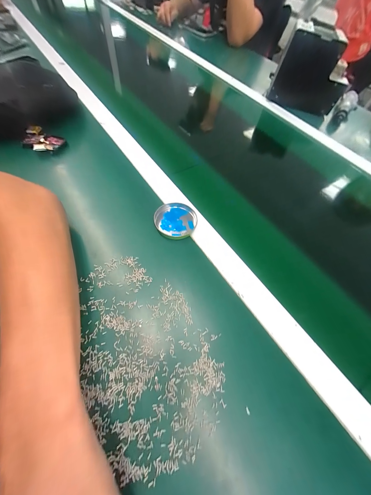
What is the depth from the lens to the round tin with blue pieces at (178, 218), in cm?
30.6
